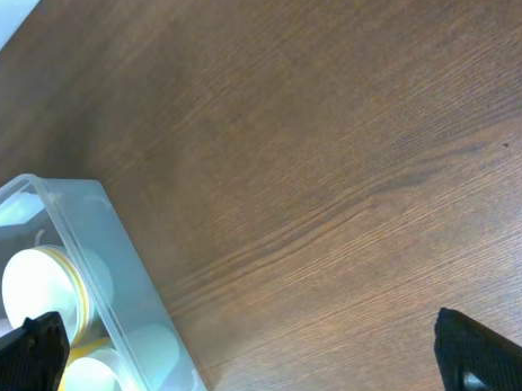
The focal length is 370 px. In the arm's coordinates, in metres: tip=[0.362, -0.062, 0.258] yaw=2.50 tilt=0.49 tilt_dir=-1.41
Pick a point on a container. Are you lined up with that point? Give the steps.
Container: pixel (71, 200)
Going straight down, the gripper lands at: (345, 211)
Error right in the picture: about -0.272 m
Error up in the picture: about 0.004 m
Picture right, in the arm's axes = (cos(yaw), sin(yaw)) = (cos(2.50), sin(2.50)) = (-0.801, 0.598)
Picture up, in the arm's axes = (-sin(yaw), cos(yaw)) = (-0.598, -0.801)
Move = error right * picture right + error up * picture up = -0.272 * (-0.801, 0.598) + 0.004 * (-0.598, -0.801) = (0.215, -0.166) m
Goal = tip + move = (0.362, -0.062) + (0.215, -0.166) = (0.577, -0.228) m
Distance to move = sqrt(0.215^2 + (-0.166)^2) = 0.272 m
Lined up (within 0.02 m)? 0.272 >= 0.02, so no
